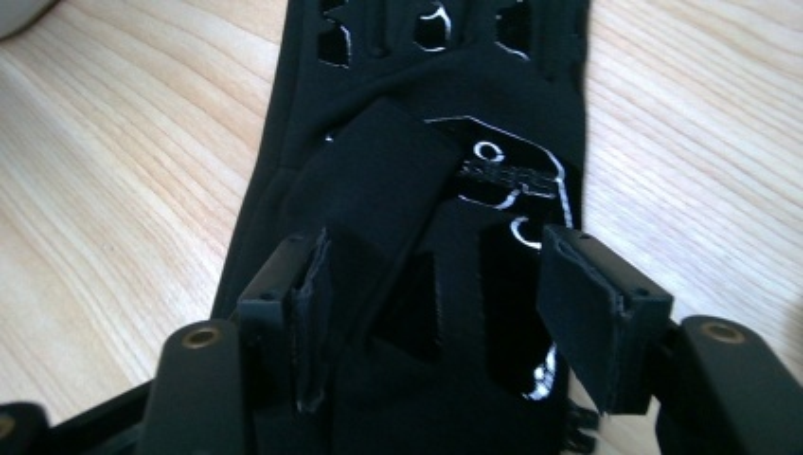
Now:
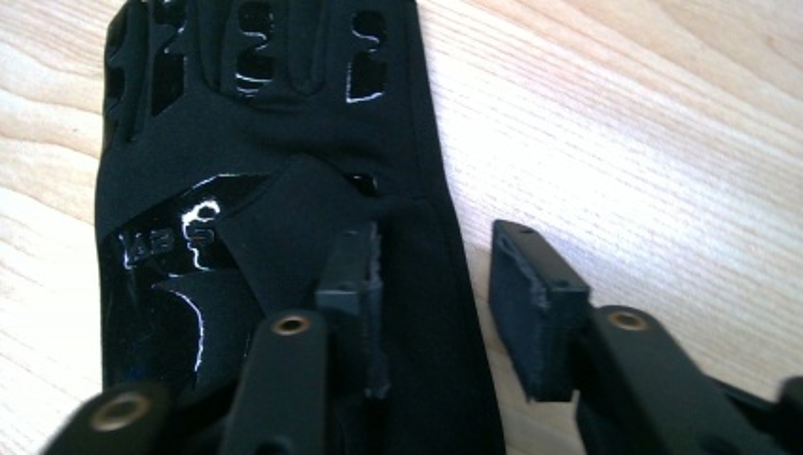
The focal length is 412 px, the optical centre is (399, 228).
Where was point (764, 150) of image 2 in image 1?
out of view
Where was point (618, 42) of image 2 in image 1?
out of view
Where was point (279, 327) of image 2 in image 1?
on the gripper
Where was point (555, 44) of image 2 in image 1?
out of view
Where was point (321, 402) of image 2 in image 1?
on the gripper
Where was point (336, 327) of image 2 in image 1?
on the gripper
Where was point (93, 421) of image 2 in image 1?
on the gripper
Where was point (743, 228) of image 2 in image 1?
out of view
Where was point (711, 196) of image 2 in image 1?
out of view
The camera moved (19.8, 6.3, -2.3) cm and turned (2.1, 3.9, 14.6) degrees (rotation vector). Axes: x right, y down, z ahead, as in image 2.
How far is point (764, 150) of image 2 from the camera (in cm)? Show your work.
Same point in image 1: out of view, so can't triangulate
Depth ≈ 11.7 cm
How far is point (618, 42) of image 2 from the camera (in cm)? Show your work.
Same point in image 1: out of view, so can't triangulate
Depth ≈ 12.8 cm
